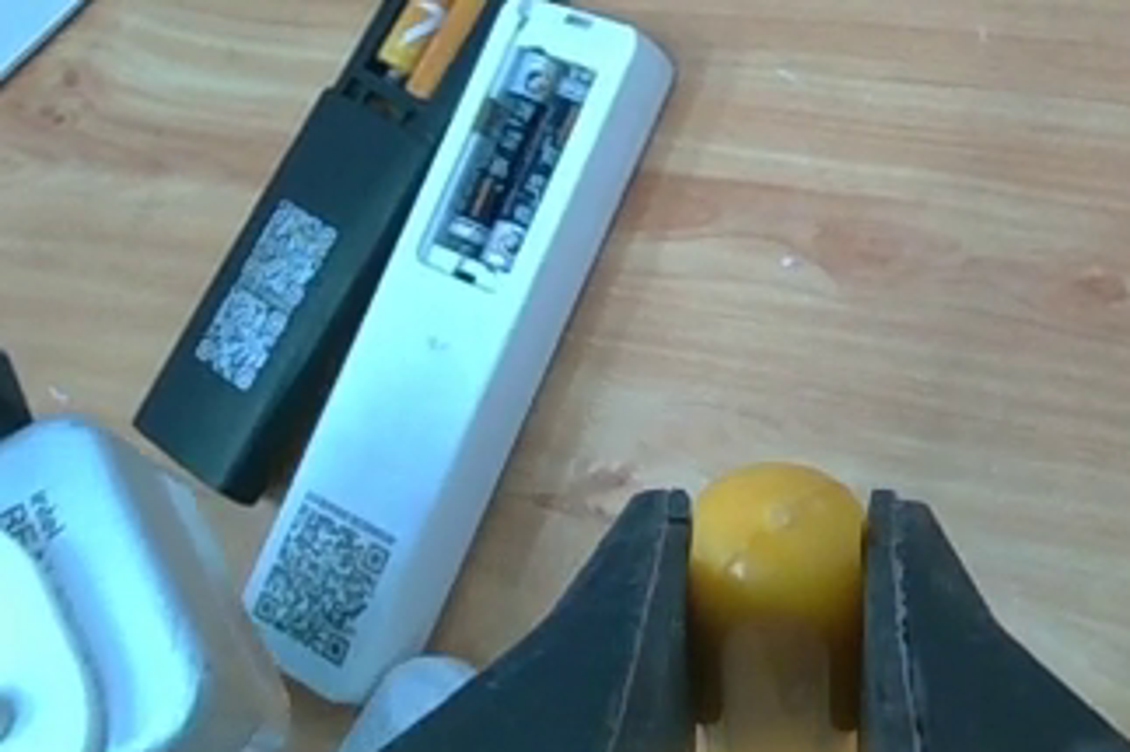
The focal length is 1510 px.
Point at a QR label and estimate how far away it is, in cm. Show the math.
Position in the image: (334, 554)
Edge pixels: (291, 643), (355, 514)
Apparent size = √((355 − 291)² + (643 − 514)²) = 144 px
Real size ≈ 2.9 cm
Depth = focal length × real size ÷ apparent size = 1510 × 2.9 ÷ 144 = 30.4 cm
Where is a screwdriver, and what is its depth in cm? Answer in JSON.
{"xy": [778, 519], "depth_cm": 12.6}
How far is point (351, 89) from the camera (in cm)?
33.8
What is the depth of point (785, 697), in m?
0.13
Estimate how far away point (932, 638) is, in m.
0.10
